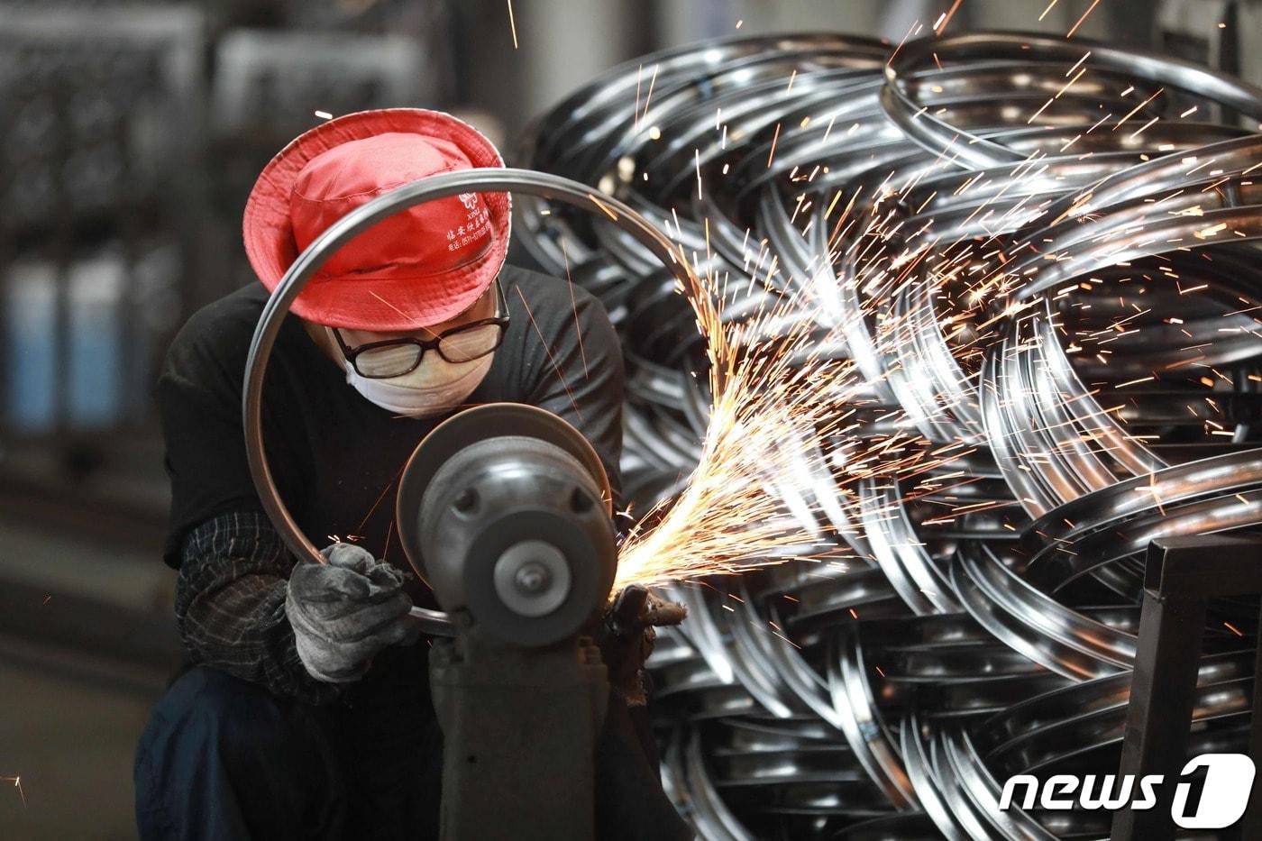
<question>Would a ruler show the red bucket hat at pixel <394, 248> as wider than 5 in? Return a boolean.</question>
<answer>True</answer>
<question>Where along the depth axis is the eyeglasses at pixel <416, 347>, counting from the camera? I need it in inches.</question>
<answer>Approximately 75.0 in.</answer>
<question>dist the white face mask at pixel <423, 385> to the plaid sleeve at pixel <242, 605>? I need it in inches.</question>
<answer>Around 10.6 in.</answer>
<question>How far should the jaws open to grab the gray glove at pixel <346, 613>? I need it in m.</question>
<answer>My estimate is 0.116 m.</answer>
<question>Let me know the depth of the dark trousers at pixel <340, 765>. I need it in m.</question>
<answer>Estimated at 2.071 m.</answer>
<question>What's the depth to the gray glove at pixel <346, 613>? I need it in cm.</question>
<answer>Around 172.4 cm.</answer>
